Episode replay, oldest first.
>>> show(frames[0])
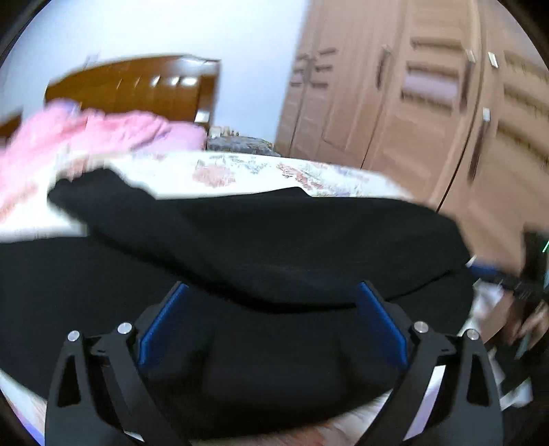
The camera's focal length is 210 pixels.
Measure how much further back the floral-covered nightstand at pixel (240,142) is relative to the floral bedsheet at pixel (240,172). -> Approximately 1118 mm.
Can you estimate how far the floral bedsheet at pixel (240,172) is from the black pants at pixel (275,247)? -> Looks like 247 mm.
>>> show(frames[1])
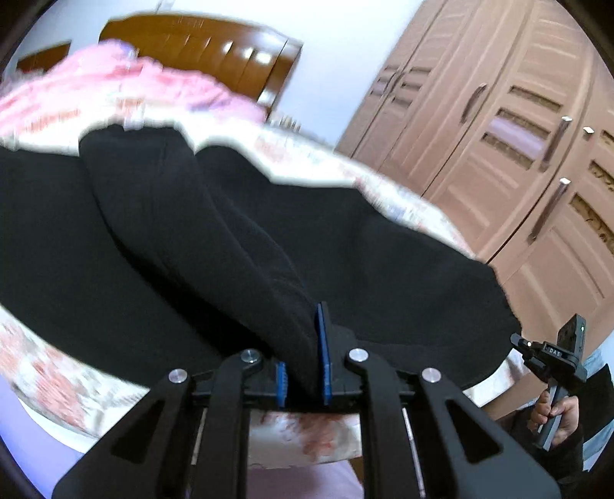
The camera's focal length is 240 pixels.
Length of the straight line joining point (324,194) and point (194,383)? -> It comes to 270 mm.
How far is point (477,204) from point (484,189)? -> Just about 56 mm.
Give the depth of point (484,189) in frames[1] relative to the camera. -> Depth: 572 mm.
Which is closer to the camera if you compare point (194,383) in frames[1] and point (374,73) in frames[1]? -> It looks like point (194,383) in frames[1] is nearer.
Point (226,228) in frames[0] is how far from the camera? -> Point (226,228) in frames[0] sits about 238 mm away.
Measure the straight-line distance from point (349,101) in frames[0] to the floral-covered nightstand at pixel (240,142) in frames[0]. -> About 934 mm apart.
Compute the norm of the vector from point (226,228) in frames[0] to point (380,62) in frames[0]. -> 954 mm or so.
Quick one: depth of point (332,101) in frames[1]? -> About 1593 mm from the camera.
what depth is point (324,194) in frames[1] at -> The camera is 299 mm from point (324,194) in frames[1].
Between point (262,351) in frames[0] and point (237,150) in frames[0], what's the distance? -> Somewhere around 1471 mm.
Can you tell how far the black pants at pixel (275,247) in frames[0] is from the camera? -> 240 mm.
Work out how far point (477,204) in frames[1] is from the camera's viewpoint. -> About 594 mm from the camera.
